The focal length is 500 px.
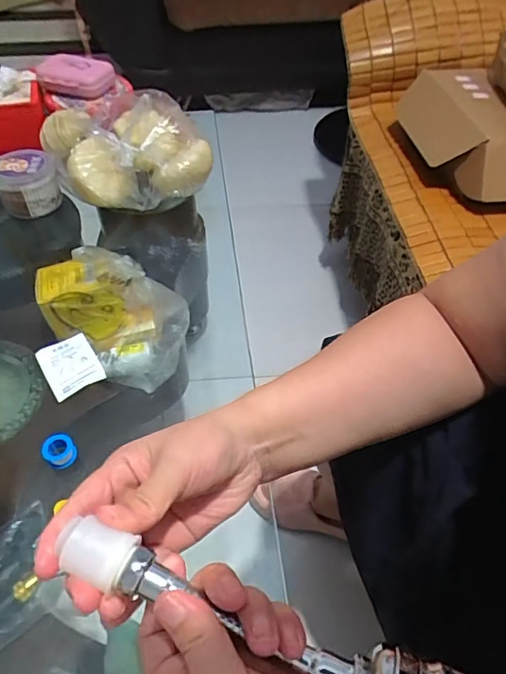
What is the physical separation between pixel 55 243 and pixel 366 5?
2.378 feet

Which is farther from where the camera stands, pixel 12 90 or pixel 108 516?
pixel 12 90

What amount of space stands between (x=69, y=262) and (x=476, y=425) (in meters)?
0.528

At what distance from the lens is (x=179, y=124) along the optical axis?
607 millimetres

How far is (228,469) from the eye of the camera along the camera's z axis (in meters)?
0.295

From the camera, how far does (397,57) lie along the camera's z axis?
916mm

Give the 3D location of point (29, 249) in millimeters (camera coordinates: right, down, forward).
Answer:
(-309, -122, 695)

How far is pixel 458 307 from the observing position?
0.363 m

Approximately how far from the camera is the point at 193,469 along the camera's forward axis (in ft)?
0.913

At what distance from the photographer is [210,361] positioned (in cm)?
103.4

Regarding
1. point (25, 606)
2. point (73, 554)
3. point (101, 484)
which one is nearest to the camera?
point (73, 554)

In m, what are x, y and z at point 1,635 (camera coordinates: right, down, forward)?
(-0.240, 0.285, 0.479)

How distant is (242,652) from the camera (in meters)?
0.234

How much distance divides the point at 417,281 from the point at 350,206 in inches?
14.16

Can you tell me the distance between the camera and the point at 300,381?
35.1 cm

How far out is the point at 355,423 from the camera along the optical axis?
1.144 ft

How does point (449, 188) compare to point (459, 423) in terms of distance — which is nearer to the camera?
point (459, 423)

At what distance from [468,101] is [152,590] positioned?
852 millimetres

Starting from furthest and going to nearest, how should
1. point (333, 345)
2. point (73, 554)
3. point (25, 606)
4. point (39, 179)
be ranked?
point (39, 179), point (25, 606), point (333, 345), point (73, 554)

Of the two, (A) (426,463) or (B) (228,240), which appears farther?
(B) (228,240)

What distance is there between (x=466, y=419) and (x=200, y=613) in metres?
0.263

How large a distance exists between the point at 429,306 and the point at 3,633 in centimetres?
49.3

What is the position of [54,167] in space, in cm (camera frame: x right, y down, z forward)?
(-24.3, -20.8, 61.4)
